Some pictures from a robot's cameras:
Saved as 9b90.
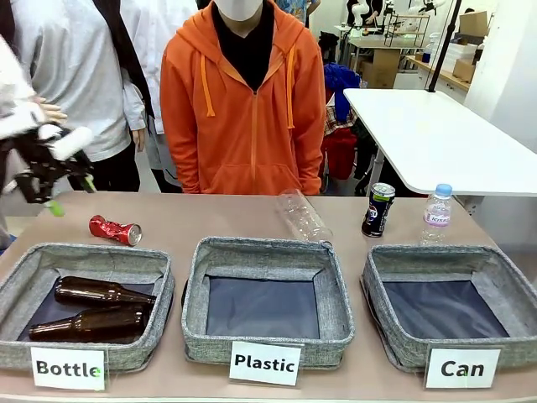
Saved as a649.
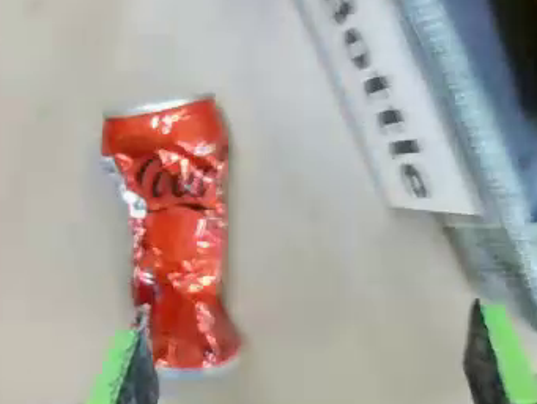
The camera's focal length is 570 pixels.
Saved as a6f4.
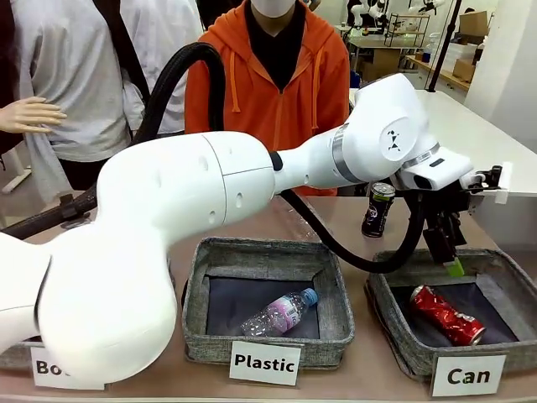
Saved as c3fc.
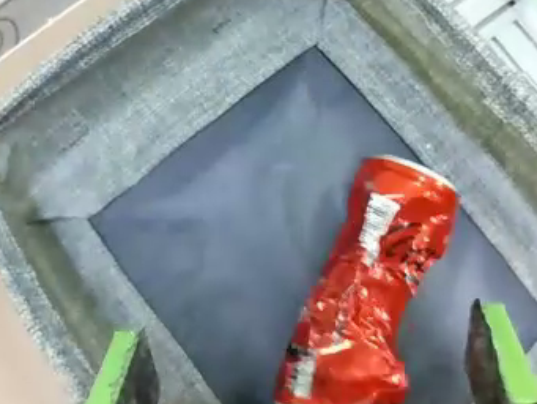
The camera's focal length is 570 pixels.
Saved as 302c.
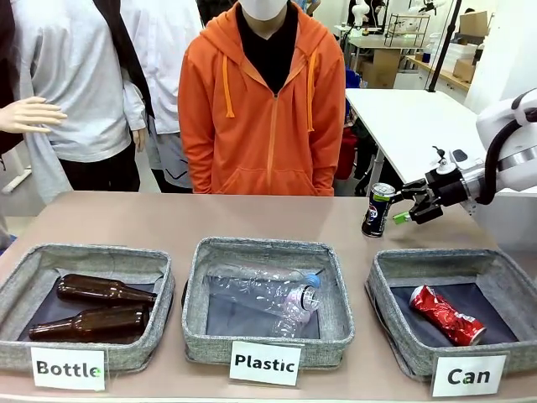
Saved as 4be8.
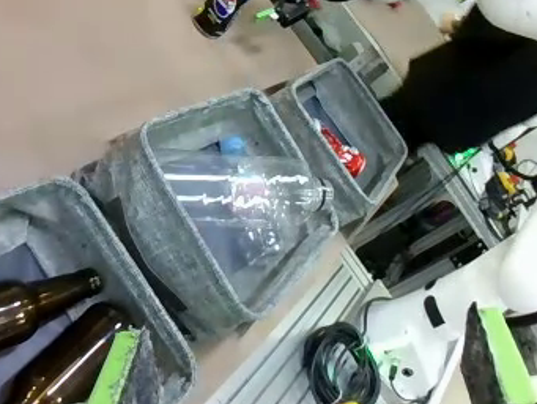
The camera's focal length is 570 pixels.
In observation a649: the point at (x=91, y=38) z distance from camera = 27 cm
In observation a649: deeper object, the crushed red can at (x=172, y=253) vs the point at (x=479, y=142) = the crushed red can at (x=172, y=253)
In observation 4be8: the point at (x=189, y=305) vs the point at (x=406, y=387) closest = the point at (x=189, y=305)
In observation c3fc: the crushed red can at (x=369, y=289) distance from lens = 25 cm
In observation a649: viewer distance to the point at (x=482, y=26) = 25 cm
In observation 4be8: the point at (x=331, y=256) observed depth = 110 cm
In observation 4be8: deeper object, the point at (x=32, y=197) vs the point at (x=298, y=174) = the point at (x=298, y=174)
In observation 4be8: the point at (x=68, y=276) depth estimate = 47 cm
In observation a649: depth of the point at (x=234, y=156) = 28 cm
